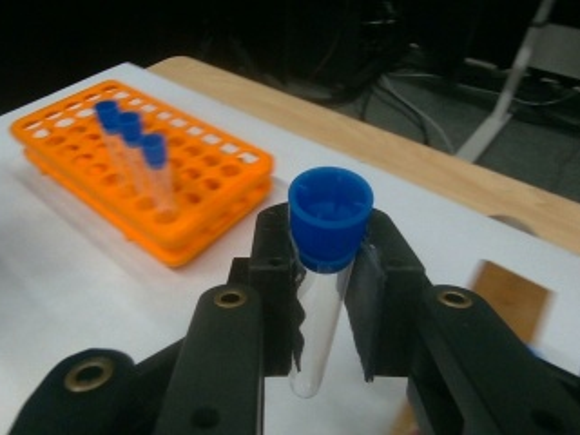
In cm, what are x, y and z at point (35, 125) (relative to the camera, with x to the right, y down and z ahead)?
(-24.9, -9.0, 37.7)

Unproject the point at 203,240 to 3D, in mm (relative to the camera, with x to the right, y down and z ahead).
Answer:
(-68, 18, 308)

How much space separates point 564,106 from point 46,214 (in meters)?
1.999

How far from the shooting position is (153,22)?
132.2 centimetres

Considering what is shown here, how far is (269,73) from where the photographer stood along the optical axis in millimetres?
1622

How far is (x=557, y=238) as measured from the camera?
0.367 meters

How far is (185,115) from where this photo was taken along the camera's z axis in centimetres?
38.1

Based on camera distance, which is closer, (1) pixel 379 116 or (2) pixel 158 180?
(2) pixel 158 180

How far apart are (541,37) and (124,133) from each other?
159.0 cm

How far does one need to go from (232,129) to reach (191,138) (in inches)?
4.06

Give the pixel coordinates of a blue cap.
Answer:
[330,218]

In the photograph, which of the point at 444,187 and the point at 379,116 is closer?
the point at 444,187

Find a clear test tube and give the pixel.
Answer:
[314,334]

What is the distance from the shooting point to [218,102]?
53.6 centimetres

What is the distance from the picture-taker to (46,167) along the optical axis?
0.368 meters

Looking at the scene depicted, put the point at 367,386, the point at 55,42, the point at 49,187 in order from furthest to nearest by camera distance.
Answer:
the point at 55,42 → the point at 49,187 → the point at 367,386

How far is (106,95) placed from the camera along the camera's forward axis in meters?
0.413

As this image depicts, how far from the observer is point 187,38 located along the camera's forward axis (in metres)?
1.483

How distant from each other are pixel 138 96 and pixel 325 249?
39.6 centimetres
